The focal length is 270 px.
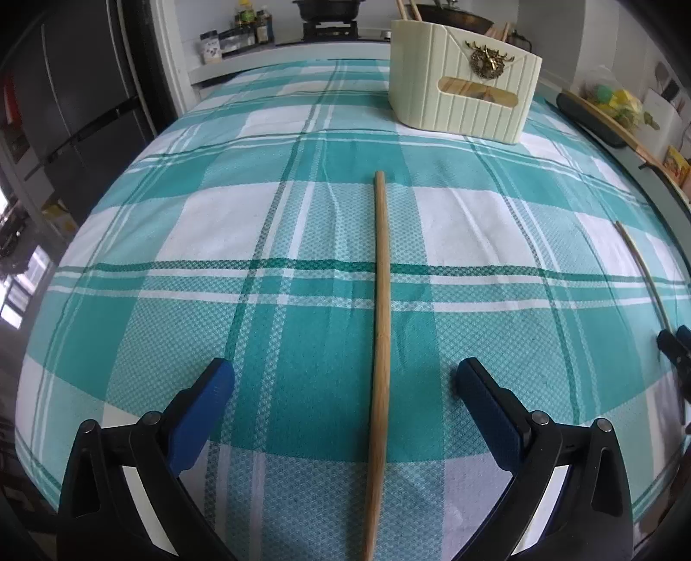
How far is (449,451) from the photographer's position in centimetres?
8.7

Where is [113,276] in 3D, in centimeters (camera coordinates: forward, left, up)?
(14.2, 16.9, 0.7)

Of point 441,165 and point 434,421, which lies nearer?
point 434,421

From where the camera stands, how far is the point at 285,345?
0.116 meters

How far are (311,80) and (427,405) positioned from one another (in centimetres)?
51.9

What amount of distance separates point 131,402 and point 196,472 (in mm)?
53

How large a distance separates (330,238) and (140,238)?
151mm

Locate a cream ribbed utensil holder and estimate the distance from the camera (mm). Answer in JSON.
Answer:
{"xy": [464, 102], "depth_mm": 205}

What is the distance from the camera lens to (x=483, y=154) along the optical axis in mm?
216

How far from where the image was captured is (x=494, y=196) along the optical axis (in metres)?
0.176

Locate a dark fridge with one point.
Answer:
(65, 108)

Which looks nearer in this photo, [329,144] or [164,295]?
[164,295]

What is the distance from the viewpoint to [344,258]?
0.472 feet

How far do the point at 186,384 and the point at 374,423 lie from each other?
87 millimetres

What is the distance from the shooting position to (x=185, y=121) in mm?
310

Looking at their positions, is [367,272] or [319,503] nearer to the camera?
[319,503]

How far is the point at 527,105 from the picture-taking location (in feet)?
0.627

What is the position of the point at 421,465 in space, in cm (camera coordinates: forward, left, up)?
(8.5, -3.1, -7.1)

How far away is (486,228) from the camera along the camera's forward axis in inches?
6.10
